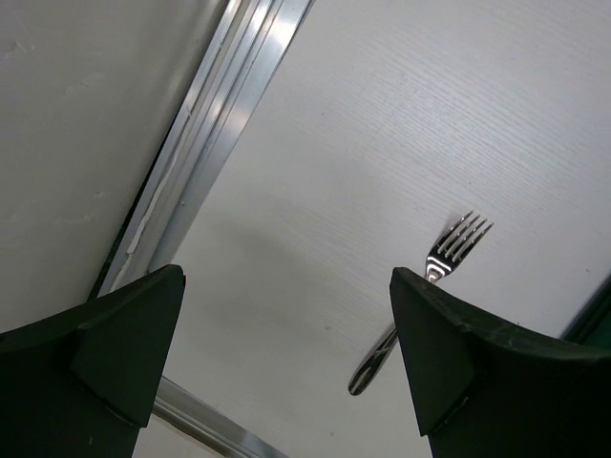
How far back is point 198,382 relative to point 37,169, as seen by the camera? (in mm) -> 117 mm
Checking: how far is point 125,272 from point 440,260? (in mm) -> 315 mm
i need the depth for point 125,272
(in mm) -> 397 mm
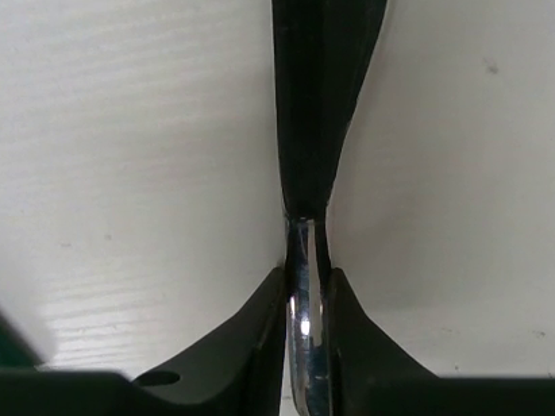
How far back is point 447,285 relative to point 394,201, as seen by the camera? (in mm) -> 21 mm
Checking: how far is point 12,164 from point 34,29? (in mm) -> 35 mm
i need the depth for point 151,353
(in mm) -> 175 mm
